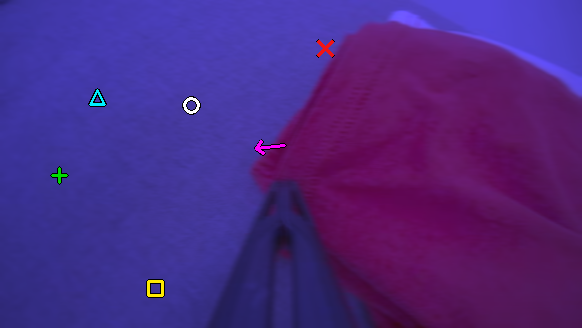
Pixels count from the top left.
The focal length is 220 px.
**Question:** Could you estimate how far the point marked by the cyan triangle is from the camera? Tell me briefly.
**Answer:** About 136 mm from the camera.

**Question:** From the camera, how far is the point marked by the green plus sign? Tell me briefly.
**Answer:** The point marked by the green plus sign sits about 119 mm away.

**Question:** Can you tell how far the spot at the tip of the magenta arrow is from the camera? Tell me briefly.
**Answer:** 125 mm, roughly.

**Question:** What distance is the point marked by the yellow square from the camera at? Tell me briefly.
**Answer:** Depth: 101 mm.

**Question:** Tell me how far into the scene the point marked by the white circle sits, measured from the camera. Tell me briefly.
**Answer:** Looks like 135 mm.

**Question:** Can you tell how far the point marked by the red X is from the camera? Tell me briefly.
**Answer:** That's 161 mm.

